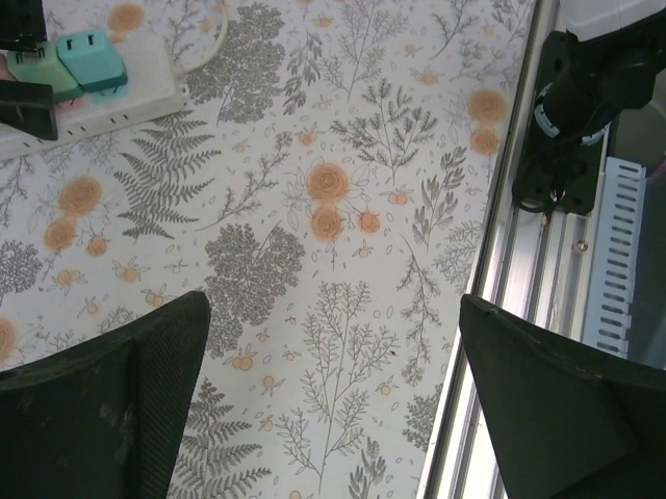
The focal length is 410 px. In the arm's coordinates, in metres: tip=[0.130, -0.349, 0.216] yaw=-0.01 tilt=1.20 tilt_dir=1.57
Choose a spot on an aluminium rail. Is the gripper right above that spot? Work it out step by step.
Aluminium rail: pixel (520, 270)
Where the gripper would land: (340, 351)
Gap right in the picture ≈ 0.161 m
Gap up in the picture ≈ 0.071 m
Picture right, in the arm's axes = (cos(yaw), sin(yaw)) = (cos(-0.01), sin(-0.01)) = (1.000, -0.010)
Picture up, in the arm's axes = (-sin(yaw), cos(yaw)) = (0.010, 1.000)
Move = gap right * picture right + gap up * picture up = 0.161 * (1.000, -0.010) + 0.071 * (0.010, 1.000) = (0.162, 0.069) m
New position = tip + move = (0.130, -0.349) + (0.162, 0.069) = (0.292, -0.280) m
Distance to move = sqrt(0.162^2 + 0.069^2) = 0.176 m
Lined up (within 0.02 m)? 0.176 >= 0.02, so no
